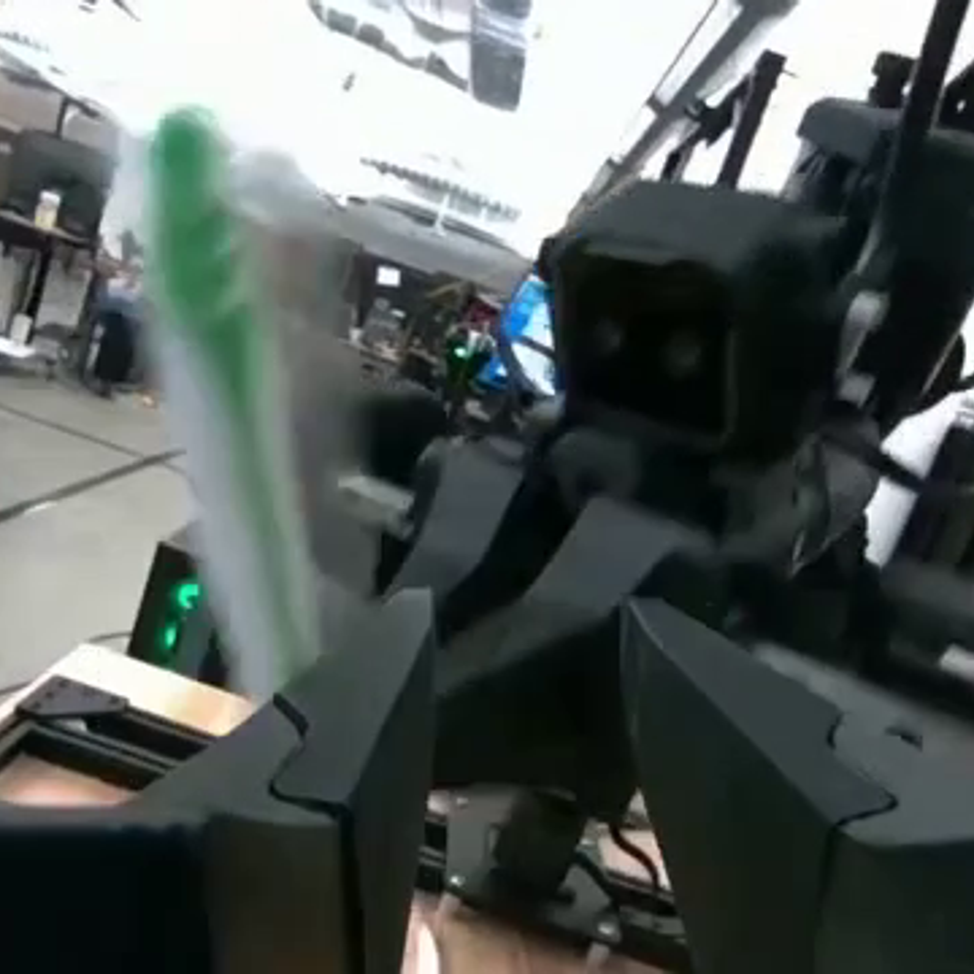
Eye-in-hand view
If I wanted my jaws lined up with the green toothbrush, how far would I slide sideways, in cm? Reply in plain English. About 3.6 centimeters left.
How far back from the lens is the green toothbrush, in cm? Reply in plain English. The camera is 9.5 centimeters from the green toothbrush.
